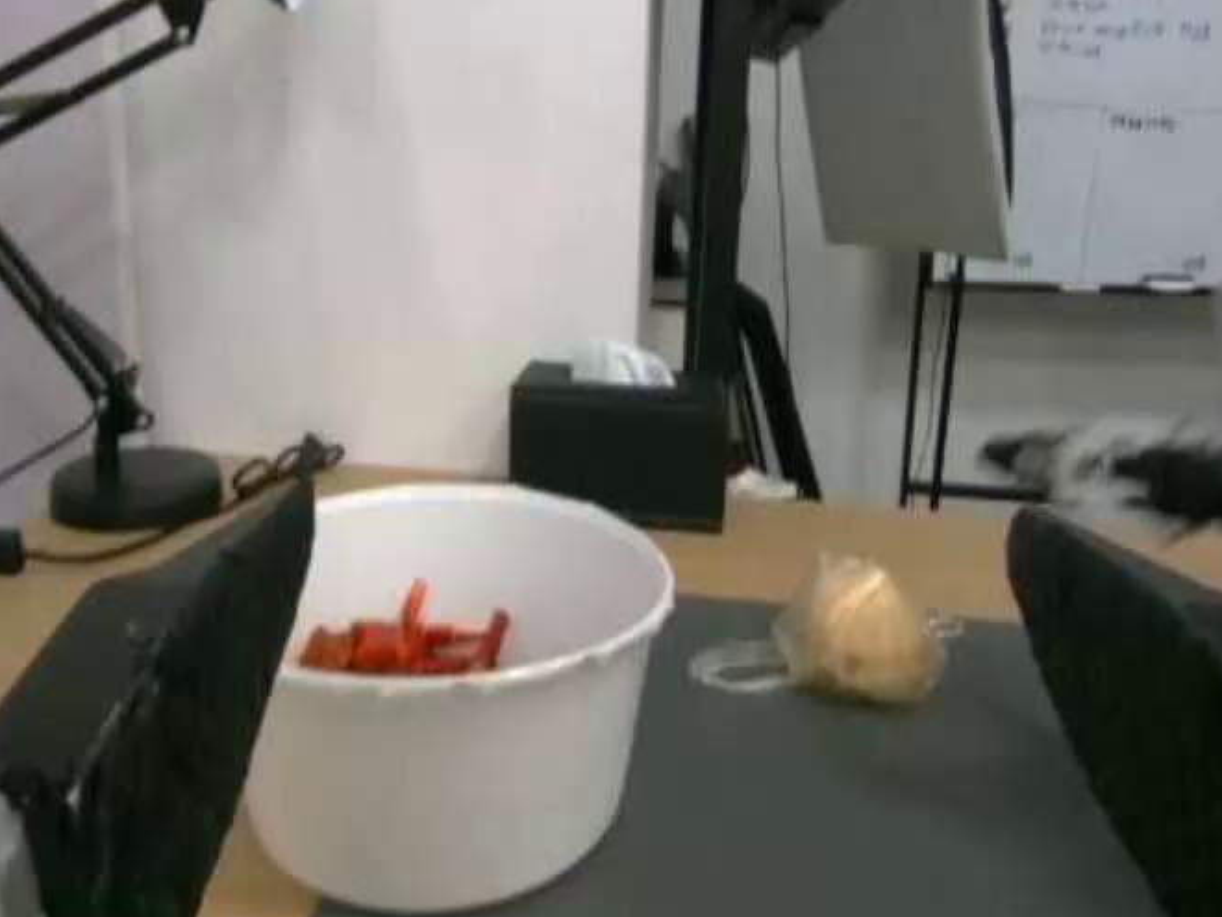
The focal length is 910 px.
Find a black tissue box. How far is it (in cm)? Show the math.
Position in the image: (634, 452)
Opposite edges: (512, 433), (727, 458)
Span in the image = sqrt((727 - 512)**2 + (458 - 433)**2) = 216 px
Actual span ~ 19.2 cm
Depth = focal length * actual span / span in the image = 910 * 19.2 / 216 = 80.9 cm
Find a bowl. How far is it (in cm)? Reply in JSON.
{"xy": [413, 795], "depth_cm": 36.0}
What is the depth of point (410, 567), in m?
0.54
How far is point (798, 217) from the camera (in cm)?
298.3
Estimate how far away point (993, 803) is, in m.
0.47
